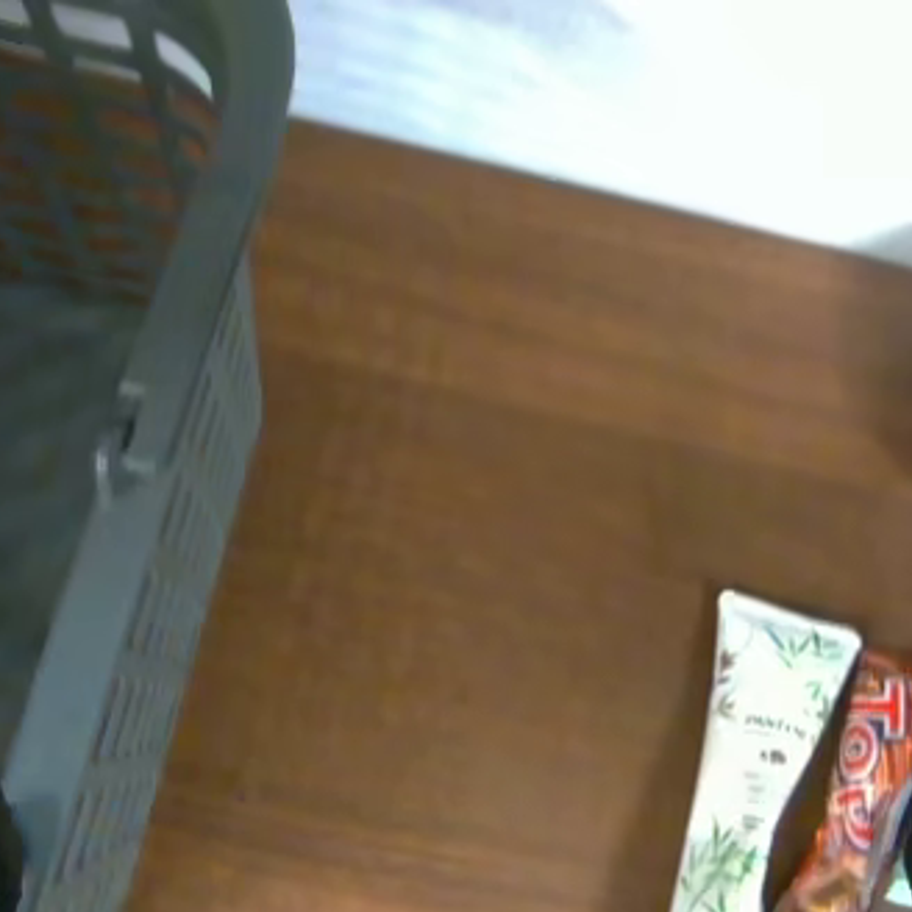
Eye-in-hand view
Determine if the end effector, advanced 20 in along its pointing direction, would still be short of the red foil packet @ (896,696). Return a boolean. false
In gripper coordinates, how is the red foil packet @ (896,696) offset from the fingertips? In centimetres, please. 22.4 to the right; 22.8 down; 31.3 forward
